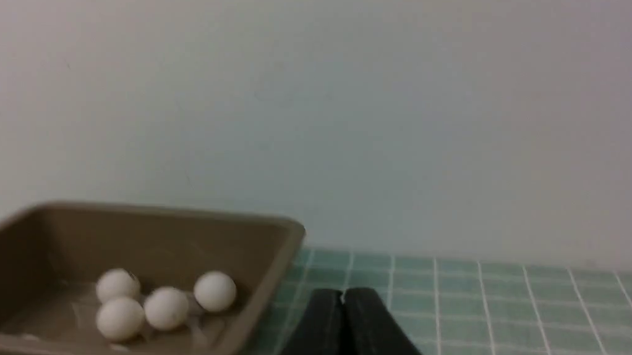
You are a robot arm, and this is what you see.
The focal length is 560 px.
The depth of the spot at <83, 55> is sixty-three centimetres.
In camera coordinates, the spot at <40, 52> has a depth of sixty-four centimetres.
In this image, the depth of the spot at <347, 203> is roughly sixty-five centimetres.
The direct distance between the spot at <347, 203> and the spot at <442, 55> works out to twenty centimetres.
